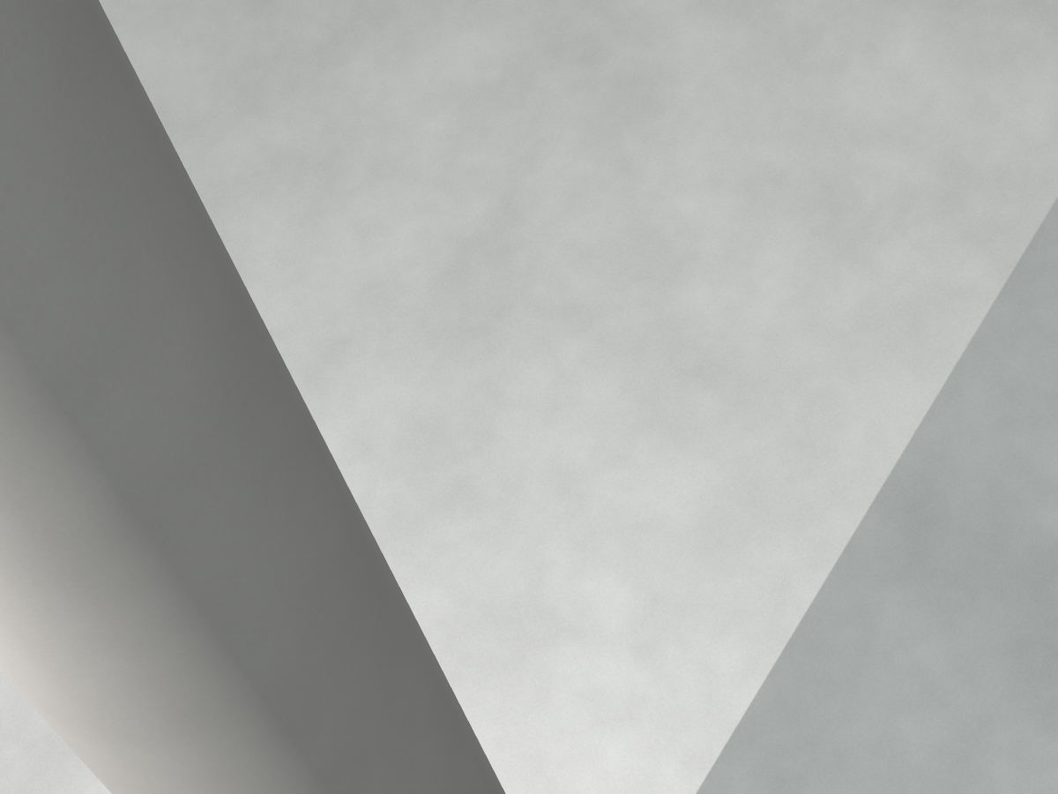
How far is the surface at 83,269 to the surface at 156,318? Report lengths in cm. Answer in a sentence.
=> Measured point to point, the surface at 83,269 and the surface at 156,318 are 1.7 cm apart.
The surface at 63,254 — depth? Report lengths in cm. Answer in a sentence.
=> The z-distance from the camera to the surface at 63,254 is 23.7 cm.
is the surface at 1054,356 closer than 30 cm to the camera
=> No
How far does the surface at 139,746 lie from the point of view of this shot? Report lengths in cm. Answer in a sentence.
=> The surface at 139,746 appears at a camera distance of 32.0 cm.
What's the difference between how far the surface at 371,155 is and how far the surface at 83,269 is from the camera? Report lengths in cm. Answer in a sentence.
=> Along the optical axis, the surface at 371,155 is offset behind the surface at 83,269 by 63.7 cm.
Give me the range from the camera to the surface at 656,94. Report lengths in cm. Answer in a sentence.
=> In this image, the depth of the surface at 656,94 is roughly 85.5 cm.
